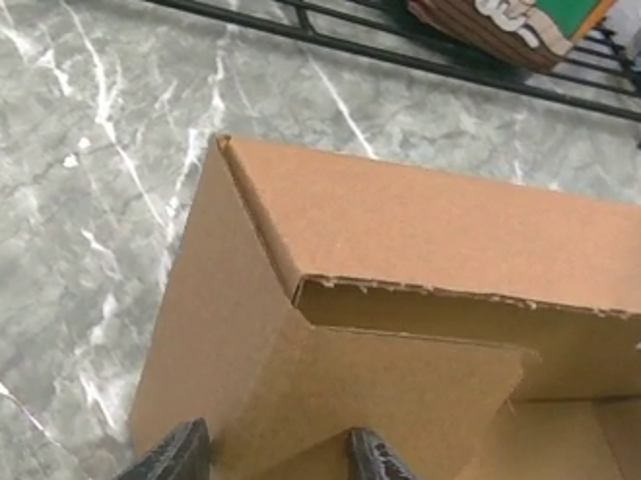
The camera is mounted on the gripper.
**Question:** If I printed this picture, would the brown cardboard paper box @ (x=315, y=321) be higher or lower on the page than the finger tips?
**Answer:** In the picture, the brown cardboard paper box @ (x=315, y=321) appears higher than the finger tips.

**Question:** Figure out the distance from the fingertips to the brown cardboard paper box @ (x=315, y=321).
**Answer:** About 3 cm from the brown cardboard paper box @ (x=315, y=321).

